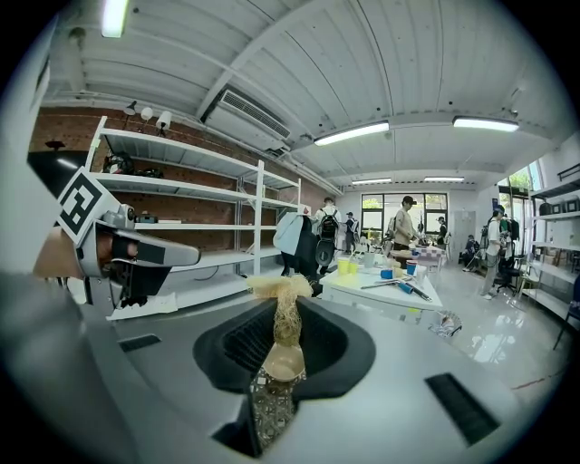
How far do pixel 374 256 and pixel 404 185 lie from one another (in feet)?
15.987

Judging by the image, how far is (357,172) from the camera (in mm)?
3621

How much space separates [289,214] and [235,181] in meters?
1.512

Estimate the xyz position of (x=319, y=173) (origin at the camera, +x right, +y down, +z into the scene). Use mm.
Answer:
(1058, -1905, 4407)

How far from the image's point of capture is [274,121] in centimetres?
181.4

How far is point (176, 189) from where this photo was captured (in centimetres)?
133.4

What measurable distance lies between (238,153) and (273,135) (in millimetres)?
710

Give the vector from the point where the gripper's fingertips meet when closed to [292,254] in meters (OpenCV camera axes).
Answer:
(0.041, 0.165, 1.080)

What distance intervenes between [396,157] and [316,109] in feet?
7.906

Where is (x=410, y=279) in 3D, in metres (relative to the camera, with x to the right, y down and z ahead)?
(0.723, 0.299, 0.627)

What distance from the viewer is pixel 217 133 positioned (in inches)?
71.49

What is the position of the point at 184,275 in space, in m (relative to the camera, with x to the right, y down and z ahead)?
(-1.537, 0.690, 1.683)

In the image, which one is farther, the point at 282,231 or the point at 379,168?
the point at 379,168

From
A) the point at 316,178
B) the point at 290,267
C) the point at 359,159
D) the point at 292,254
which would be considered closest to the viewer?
the point at 292,254

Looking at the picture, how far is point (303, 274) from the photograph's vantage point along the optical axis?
1274 mm

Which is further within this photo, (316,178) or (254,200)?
(316,178)

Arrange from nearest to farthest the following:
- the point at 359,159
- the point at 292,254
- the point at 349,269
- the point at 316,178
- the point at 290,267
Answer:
the point at 349,269 < the point at 292,254 < the point at 290,267 < the point at 359,159 < the point at 316,178

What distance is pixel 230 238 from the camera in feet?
7.493

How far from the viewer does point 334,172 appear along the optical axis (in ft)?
13.427

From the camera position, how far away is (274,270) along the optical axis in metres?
2.542

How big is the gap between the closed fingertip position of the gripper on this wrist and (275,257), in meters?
3.015

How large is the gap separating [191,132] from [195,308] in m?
2.501

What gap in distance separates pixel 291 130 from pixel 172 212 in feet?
8.235

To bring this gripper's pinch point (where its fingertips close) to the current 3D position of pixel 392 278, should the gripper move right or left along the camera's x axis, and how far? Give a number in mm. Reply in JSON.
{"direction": "right", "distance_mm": 599}

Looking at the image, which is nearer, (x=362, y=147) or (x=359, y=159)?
(x=362, y=147)

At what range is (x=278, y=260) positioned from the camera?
3019 millimetres

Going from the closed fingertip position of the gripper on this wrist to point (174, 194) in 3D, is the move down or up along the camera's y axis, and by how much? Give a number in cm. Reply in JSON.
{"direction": "up", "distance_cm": 53.5}
